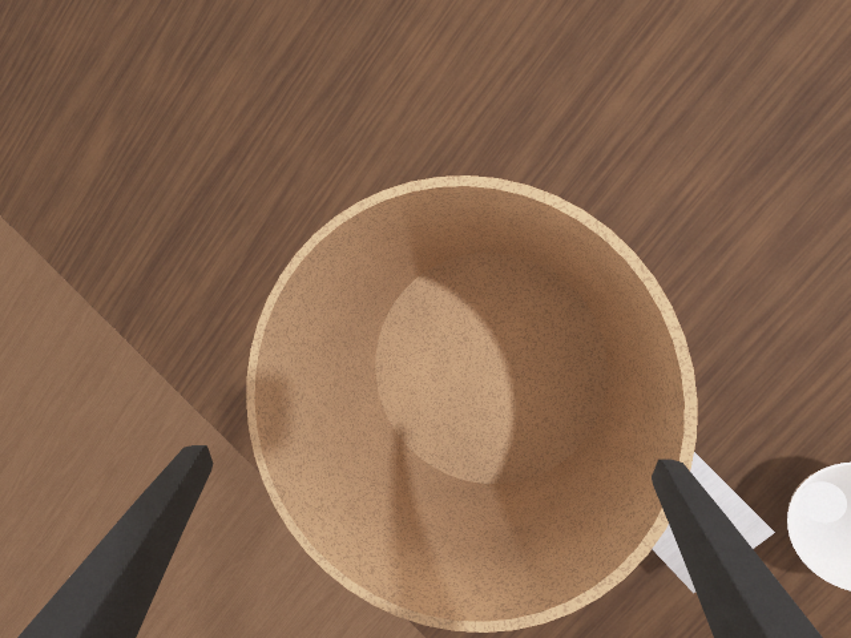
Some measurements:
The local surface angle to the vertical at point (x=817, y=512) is 89°.
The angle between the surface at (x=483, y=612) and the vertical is 0°.
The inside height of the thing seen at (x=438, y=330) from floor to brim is 16.6 centimetres.
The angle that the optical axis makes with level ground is 77°.
